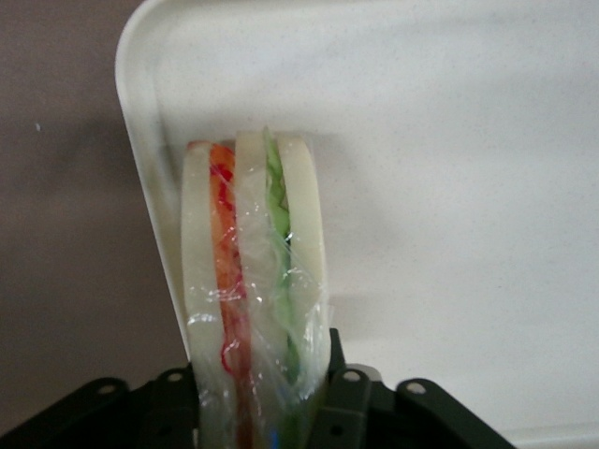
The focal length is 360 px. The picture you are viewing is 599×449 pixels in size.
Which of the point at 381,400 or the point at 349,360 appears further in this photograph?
the point at 349,360

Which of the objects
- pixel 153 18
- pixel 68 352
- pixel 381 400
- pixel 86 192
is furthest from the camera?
pixel 68 352

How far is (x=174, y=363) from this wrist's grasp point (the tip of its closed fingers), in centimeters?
7.2

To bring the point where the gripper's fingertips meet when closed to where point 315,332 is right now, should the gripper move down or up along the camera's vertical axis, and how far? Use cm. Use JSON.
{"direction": "up", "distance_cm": 2.0}

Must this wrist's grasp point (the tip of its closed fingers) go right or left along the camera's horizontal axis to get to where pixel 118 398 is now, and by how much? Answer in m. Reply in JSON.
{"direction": "left", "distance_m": 0.042}

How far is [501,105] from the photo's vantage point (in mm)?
156

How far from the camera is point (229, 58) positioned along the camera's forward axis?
14.5 cm

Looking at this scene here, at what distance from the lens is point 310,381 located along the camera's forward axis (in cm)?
11.0

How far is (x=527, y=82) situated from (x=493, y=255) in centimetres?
8.0

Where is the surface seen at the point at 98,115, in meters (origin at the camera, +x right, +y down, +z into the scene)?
(-0.087, -0.049, 0.155)

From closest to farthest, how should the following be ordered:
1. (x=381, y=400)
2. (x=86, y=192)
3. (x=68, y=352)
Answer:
(x=381, y=400), (x=86, y=192), (x=68, y=352)

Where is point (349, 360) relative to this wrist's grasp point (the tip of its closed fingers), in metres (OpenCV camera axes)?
(0.038, 0.019, 0.035)

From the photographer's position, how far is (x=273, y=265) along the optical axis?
0.379ft

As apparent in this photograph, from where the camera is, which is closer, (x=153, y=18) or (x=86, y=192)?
(x=153, y=18)

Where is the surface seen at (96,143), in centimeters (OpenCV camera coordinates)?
(-9.0, -3.8, 15.9)

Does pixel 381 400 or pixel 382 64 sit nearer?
pixel 381 400

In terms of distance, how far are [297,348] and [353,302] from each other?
0.259ft

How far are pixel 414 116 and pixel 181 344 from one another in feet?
0.54

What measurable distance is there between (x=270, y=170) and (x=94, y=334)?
142 mm

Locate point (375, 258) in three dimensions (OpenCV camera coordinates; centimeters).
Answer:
(3.6, 1.4, 17.8)

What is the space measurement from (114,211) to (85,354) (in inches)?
3.42

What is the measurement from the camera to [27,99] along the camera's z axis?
0.498 feet

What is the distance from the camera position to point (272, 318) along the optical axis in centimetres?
11.2

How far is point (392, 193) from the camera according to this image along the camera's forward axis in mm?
167

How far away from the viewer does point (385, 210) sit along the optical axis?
17.0cm

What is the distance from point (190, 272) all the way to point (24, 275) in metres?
0.12

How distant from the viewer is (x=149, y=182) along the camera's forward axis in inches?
6.20
